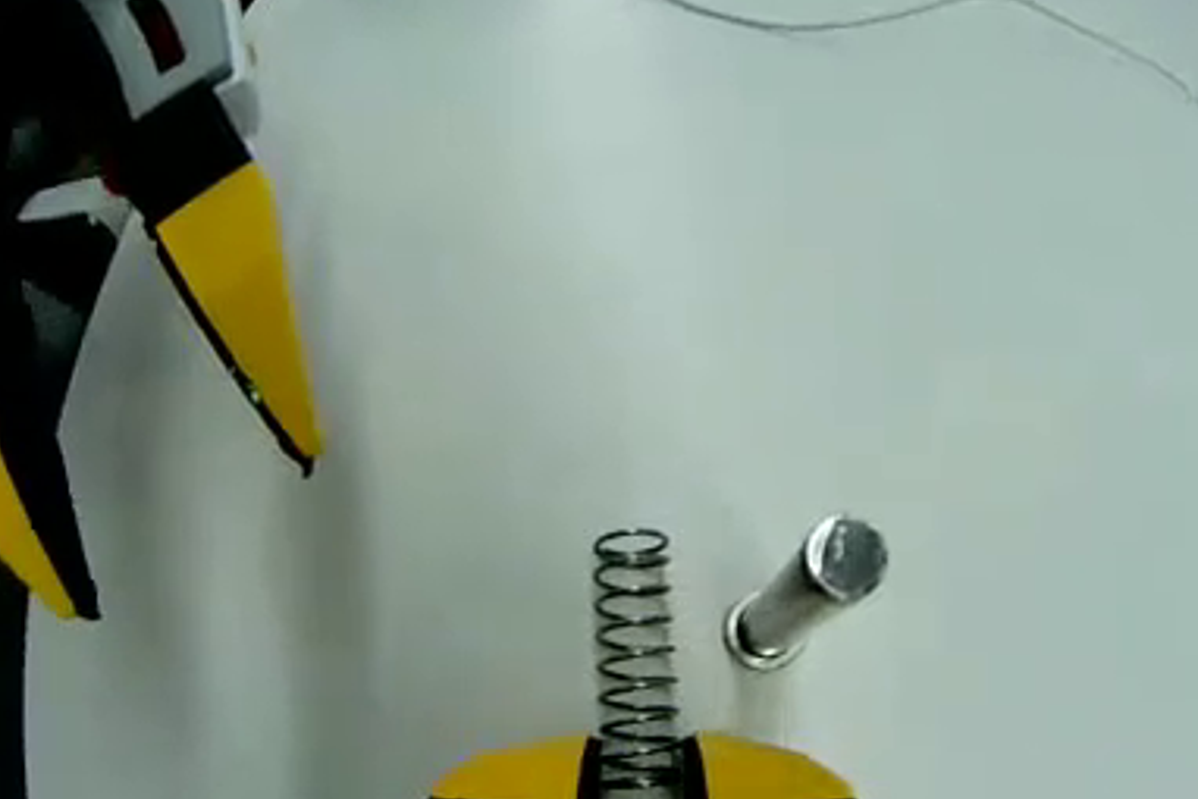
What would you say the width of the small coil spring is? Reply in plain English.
1.5 cm wide.
